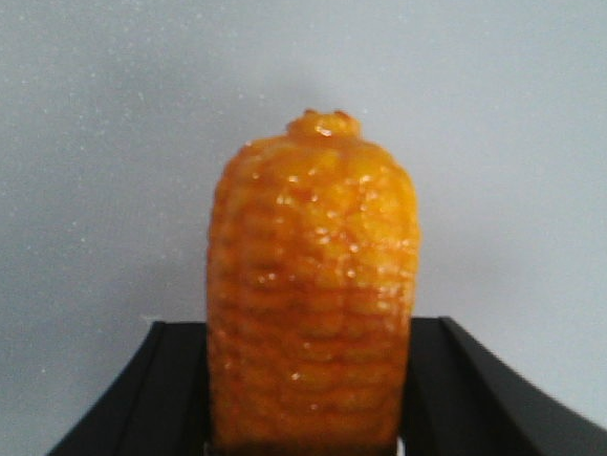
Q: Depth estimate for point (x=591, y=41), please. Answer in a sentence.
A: Point (x=591, y=41) has a depth from the camera of 0.145 metres.
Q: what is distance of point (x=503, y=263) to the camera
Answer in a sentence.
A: Point (x=503, y=263) is at a depth of 0.145 metres.
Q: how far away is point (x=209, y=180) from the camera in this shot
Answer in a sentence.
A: The distance between the lens and point (x=209, y=180) is 0.134 metres.
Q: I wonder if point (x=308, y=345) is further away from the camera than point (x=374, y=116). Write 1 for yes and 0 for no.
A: 0
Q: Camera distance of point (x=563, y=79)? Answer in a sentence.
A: Point (x=563, y=79) is at a depth of 0.144 metres.
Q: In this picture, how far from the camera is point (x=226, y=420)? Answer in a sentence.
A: From where the picture was taken, point (x=226, y=420) is about 0.092 metres away.
